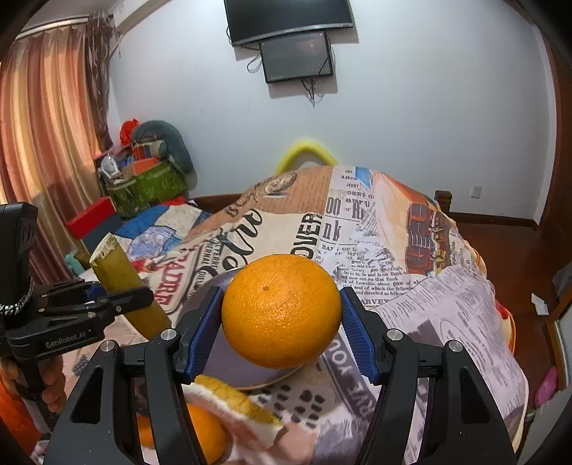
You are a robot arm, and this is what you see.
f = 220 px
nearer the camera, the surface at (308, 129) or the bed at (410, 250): The bed at (410, 250).
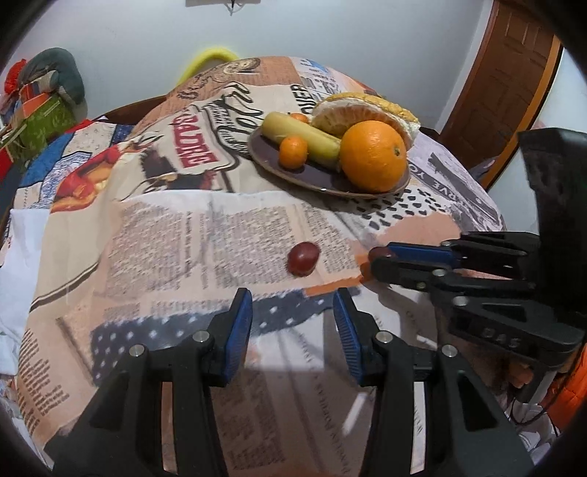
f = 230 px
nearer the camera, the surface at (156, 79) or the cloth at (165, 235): The cloth at (165, 235).
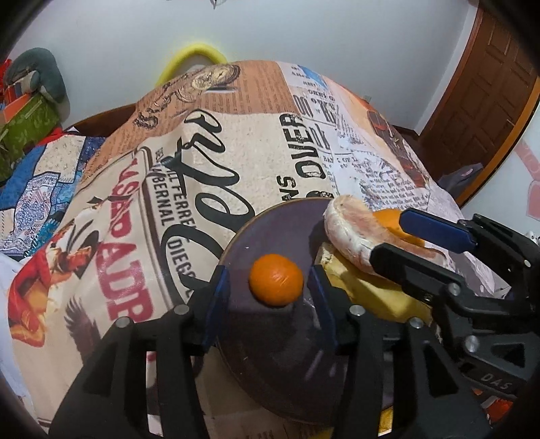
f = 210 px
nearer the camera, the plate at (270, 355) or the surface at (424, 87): The plate at (270, 355).
